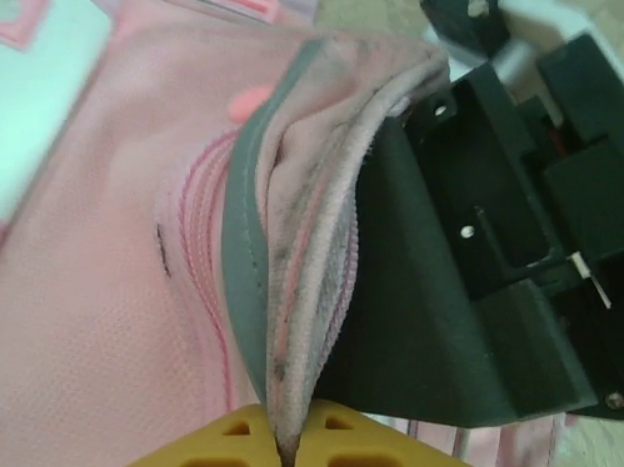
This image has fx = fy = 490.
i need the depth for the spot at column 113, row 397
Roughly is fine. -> about 17 centimetres
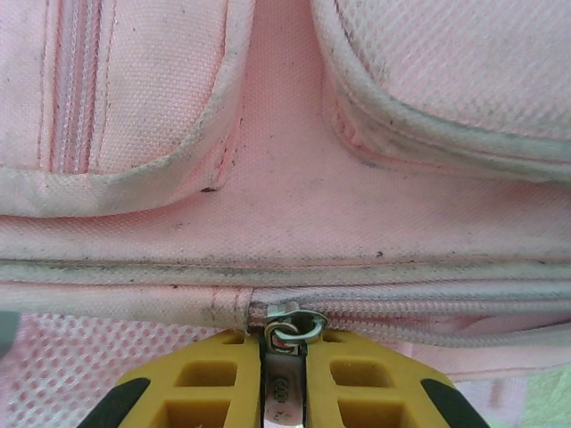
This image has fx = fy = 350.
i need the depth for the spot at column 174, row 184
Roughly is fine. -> about 9 centimetres
